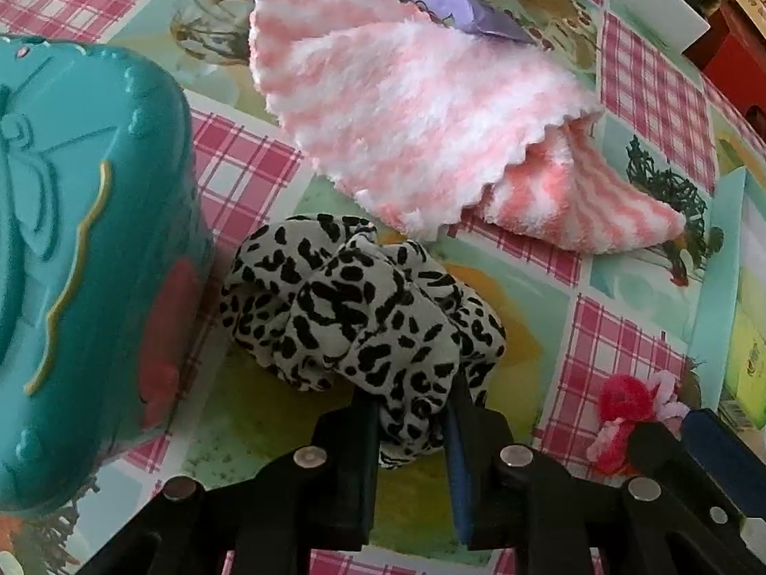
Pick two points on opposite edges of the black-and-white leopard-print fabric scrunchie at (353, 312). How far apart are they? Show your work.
Actual span ≈ 6.8 cm
Opposite edges: (253, 232), (449, 395)
Apparent span = √((449 - 253)² + (395 - 232)²) = 255 px
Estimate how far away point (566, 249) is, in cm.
16.2
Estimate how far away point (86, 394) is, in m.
0.042
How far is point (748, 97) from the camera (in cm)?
35.7
